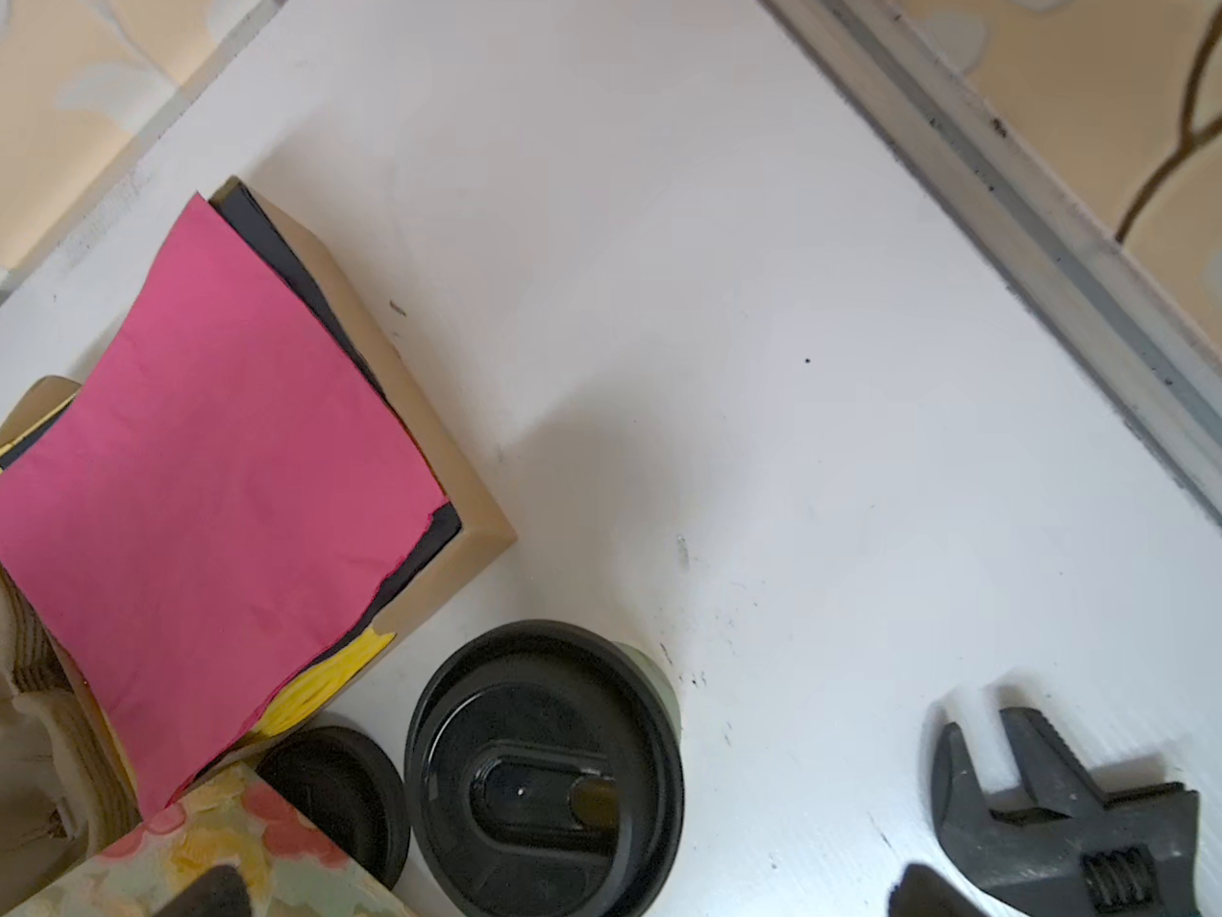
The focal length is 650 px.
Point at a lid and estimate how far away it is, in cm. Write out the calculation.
Position in the image: (545, 771)
Endpoints: (411, 802), (681, 770)
Span in the image = √((681 - 411)² + (802 - 770)²) = 272 px
True span ≈ 7.9 cm
Distance from the camera = focal length × true span / span in the image = 650 × 7.9 / 272 = 18.9 cm
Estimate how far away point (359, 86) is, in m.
0.364
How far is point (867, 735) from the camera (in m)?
0.270
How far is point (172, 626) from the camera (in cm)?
30.8
